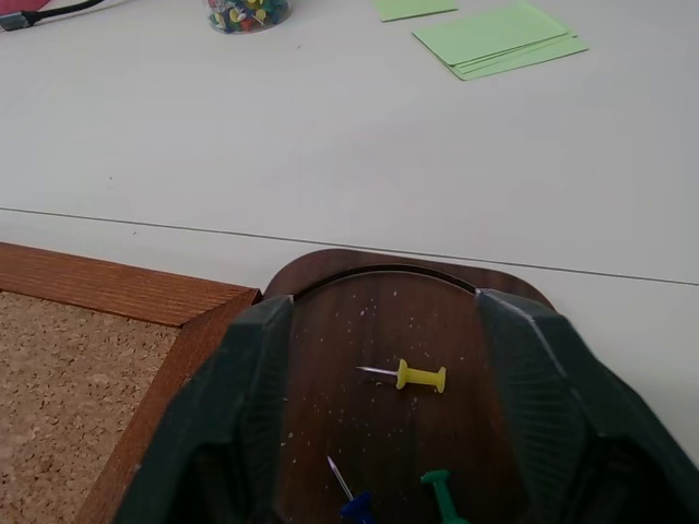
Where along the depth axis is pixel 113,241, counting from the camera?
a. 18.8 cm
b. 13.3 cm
a
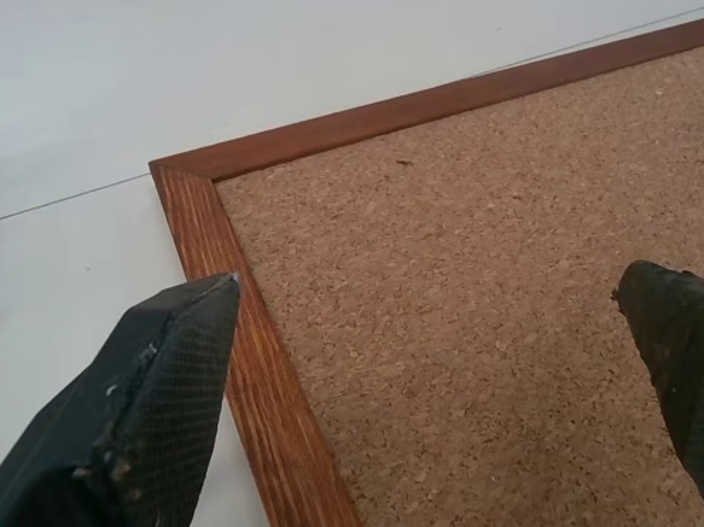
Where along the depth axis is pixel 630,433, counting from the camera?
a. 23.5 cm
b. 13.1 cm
b
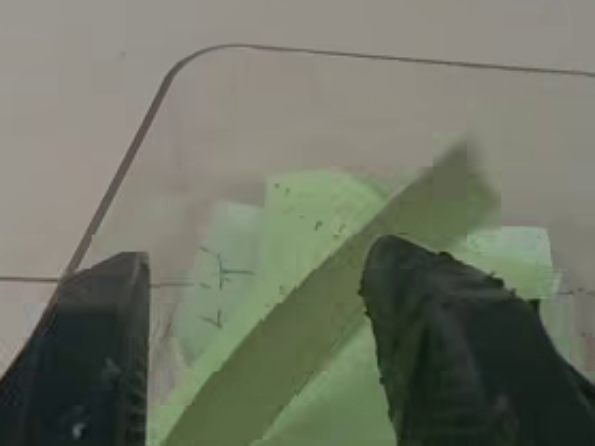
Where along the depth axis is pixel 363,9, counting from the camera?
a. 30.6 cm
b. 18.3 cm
a
